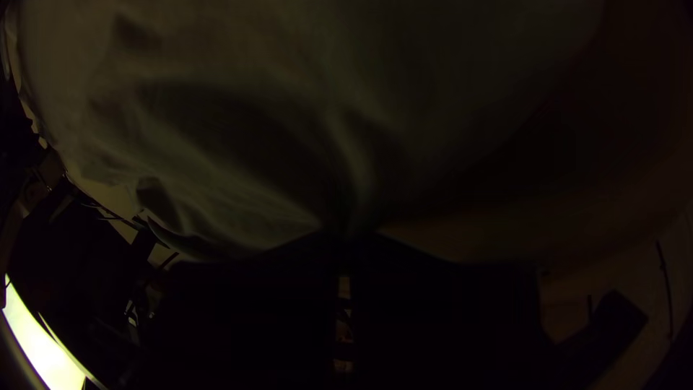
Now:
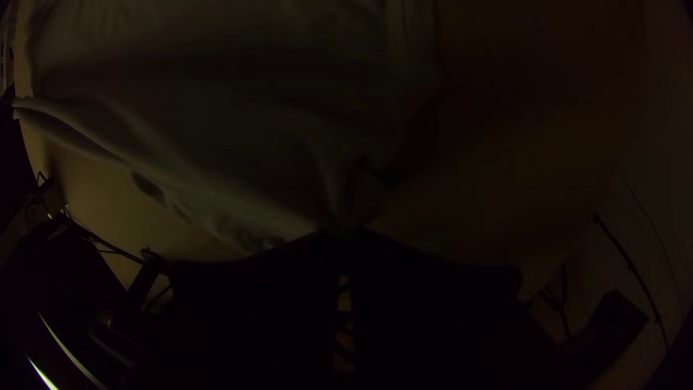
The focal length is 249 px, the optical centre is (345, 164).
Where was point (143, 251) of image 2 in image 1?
[135, 219]
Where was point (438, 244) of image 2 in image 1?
[550, 242]
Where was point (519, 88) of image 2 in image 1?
out of view
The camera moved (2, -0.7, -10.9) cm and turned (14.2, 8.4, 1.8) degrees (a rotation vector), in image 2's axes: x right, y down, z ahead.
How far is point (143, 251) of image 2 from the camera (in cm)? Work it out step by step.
In image 1: (135, 219)
Lens distortion: too large to triangulate
Depth by eye ~ 26.7 cm
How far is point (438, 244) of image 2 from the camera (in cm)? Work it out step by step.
In image 1: (550, 242)
Lens distortion: too large to triangulate
Depth by eye ~ 21.5 cm
